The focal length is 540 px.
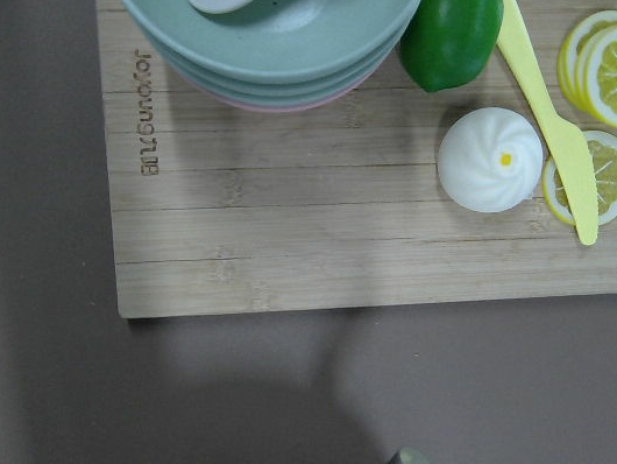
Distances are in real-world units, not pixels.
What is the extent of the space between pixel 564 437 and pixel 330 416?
0.16 meters

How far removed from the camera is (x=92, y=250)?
33.5 cm

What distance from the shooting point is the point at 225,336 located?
342mm

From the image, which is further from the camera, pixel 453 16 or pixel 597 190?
pixel 597 190

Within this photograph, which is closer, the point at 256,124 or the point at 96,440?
the point at 256,124

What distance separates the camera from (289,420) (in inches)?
13.72

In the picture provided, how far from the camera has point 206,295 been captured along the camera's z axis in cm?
32.3

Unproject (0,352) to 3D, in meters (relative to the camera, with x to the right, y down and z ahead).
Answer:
(-0.191, 0.075, 0.338)

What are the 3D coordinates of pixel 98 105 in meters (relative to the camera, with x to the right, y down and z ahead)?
(-0.125, -0.075, 0.328)

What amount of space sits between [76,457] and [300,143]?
245 millimetres

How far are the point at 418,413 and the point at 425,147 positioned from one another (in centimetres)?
17.3

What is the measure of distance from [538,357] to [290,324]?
16.6 cm

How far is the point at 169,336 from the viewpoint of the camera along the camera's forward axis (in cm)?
34.1

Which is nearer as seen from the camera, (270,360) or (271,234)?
(271,234)

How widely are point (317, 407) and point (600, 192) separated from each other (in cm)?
22.3

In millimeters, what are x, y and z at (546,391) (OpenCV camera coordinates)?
(160, 107, 353)

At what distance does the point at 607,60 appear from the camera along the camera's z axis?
1.011 feet

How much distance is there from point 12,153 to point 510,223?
0.996ft

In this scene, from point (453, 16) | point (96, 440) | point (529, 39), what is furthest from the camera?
point (96, 440)

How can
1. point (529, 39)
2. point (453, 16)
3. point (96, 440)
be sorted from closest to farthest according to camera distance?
point (453, 16) < point (529, 39) < point (96, 440)

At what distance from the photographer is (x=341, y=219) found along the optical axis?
12.72 inches

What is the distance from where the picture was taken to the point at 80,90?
327 mm

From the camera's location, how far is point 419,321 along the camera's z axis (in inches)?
13.62
